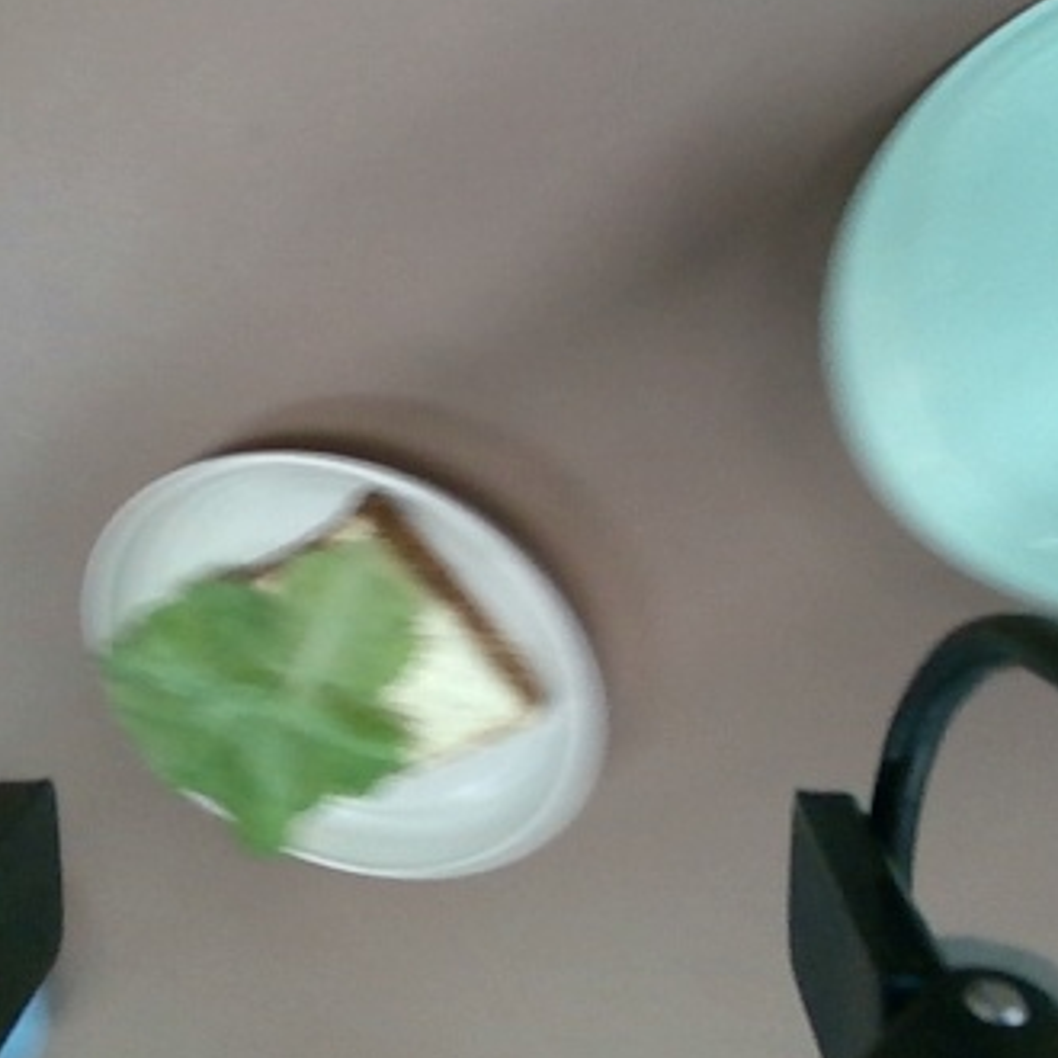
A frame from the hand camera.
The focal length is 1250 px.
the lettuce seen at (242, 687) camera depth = 46.5 cm
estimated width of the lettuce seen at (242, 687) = 9.9 cm
